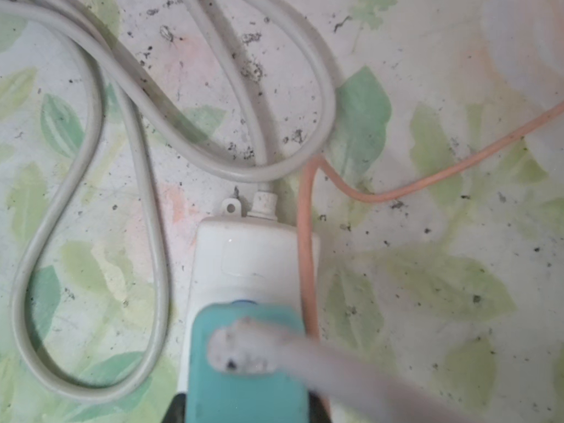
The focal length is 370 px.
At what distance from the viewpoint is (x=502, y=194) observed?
7.04 inches

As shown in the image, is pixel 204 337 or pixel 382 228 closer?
pixel 204 337

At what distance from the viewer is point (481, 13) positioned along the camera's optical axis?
18.1 centimetres

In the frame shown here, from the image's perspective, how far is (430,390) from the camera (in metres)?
0.176

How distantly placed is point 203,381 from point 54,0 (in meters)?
0.189

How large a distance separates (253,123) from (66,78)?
10.2cm

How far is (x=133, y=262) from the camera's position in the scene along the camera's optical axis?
17.6 centimetres

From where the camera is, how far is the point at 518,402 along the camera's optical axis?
0.176m

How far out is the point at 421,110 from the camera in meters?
0.180

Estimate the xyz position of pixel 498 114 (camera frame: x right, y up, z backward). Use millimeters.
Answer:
(98, 42, -180)

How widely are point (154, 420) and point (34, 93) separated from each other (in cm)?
16.6

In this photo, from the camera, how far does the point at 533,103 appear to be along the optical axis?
0.180 metres

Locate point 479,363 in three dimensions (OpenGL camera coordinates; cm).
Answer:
(8.7, -6.4, -17.7)

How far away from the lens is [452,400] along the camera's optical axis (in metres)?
0.176

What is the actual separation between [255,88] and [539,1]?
0.136 m

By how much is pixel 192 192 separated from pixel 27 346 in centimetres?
10.6

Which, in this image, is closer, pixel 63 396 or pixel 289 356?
pixel 289 356

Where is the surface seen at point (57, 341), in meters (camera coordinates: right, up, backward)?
(-0.113, -0.061, -0.175)

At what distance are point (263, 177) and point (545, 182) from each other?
0.419 feet

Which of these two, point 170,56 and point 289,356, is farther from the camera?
point 170,56

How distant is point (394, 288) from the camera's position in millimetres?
177
